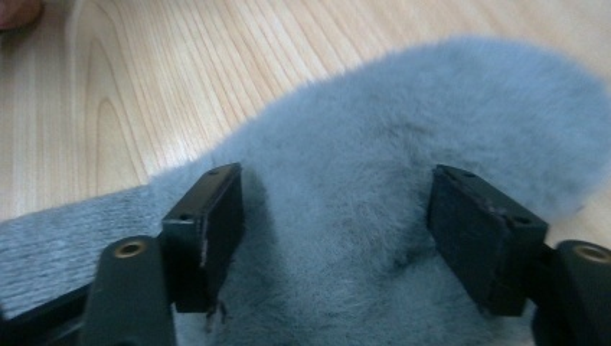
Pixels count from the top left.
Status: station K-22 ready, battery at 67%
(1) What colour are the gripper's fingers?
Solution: Black
(2) Depth estimate for the mitten located at 373,179, please. Tell me briefly.
Solution: About 0.104 m.
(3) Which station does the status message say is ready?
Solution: K-22
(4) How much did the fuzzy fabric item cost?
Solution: Can't tell from the photo
(5) How far does the camera sit from the surface at 395,198? Answer in a sentence.
Solution: The surface at 395,198 sits about 0.101 m away.
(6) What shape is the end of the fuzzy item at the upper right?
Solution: Rounded
